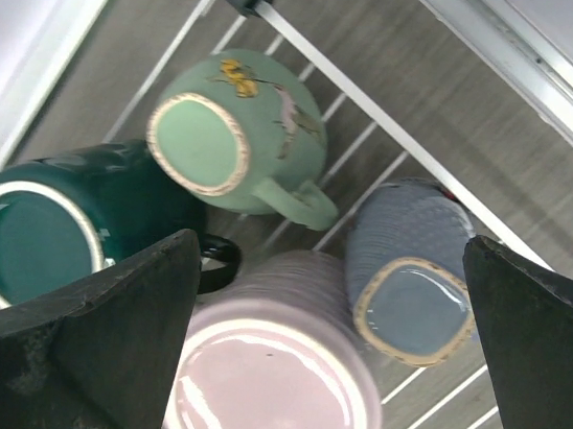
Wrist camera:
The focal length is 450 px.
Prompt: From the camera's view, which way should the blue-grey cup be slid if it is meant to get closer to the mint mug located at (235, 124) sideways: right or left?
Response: Left.

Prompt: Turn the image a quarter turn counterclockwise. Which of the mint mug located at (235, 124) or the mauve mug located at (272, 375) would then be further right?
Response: The mauve mug.

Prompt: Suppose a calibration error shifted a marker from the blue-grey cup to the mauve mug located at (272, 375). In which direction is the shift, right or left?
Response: Left.

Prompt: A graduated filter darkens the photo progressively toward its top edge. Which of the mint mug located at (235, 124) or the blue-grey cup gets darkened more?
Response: The mint mug.

